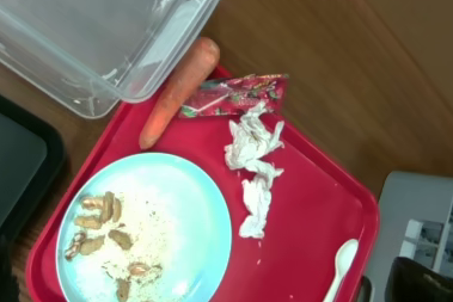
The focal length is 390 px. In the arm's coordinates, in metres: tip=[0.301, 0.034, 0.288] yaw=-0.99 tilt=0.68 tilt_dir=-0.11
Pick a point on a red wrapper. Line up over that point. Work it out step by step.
Red wrapper: pixel (226, 97)
Spot straight below the gripper: (50, 189)
Error right in the picture ≈ 0.181 m
Error up in the picture ≈ 0.101 m
Picture right, in the arm's axes = (cos(yaw), sin(yaw)) = (cos(-0.99), sin(-0.99)) = (0.549, -0.836)
Picture up, in the arm's axes = (-sin(yaw), cos(yaw)) = (0.836, 0.549)
Move = error right · picture right + error up · picture up = 0.181 · (0.549, -0.836) + 0.101 · (0.836, 0.549) = (0.184, -0.096) m
New position = tip + move = (0.301, 0.034) + (0.184, -0.096) = (0.485, -0.062) m
Length of the move = √(0.184² + (-0.096)²) = 0.208 m
Lined up to begin with (within 0.02 m)? 0.208 ≥ 0.02, so no
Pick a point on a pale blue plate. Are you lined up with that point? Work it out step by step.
Pale blue plate: pixel (165, 171)
Spot straight below the gripper: (50, 189)
Error right in the picture ≈ 0.112 m
Error up in the picture ≈ 0.017 m
Picture right, in the arm's axes = (cos(yaw), sin(yaw)) = (cos(-0.99), sin(-0.99)) = (0.549, -0.836)
Picture up, in the arm's axes = (-sin(yaw), cos(yaw)) = (0.836, 0.549)
Move = error right · picture right + error up · picture up = 0.112 · (0.549, -0.836) + 0.017 · (0.836, 0.549) = (0.076, -0.084) m
New position = tip + move = (0.301, 0.034) + (0.076, -0.084) = (0.377, -0.050) m
Length of the move = √(0.076² + (-0.084)²) = 0.113 m
Lined up (within 0.02 m)? 0.113 ≥ 0.02, so no
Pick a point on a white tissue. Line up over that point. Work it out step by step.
White tissue: pixel (255, 141)
Spot straight below the gripper: (50, 189)
Error right in the picture ≈ 0.218 m
Error up in the picture ≈ 0.052 m
Picture right, in the arm's axes = (cos(yaw), sin(yaw)) = (cos(-0.99), sin(-0.99)) = (0.549, -0.836)
Picture up, in the arm's axes = (-sin(yaw), cos(yaw)) = (0.836, 0.549)
Move = error right · picture right + error up · picture up = 0.218 · (0.549, -0.836) + 0.052 · (0.836, 0.549) = (0.163, -0.154) m
New position = tip + move = (0.301, 0.034) + (0.163, -0.154) = (0.464, -0.120) m
Length of the move = √(0.163² + (-0.154)²) = 0.224 m
Lined up to begin with (within 0.02 m)? 0.224 ≥ 0.02, so no
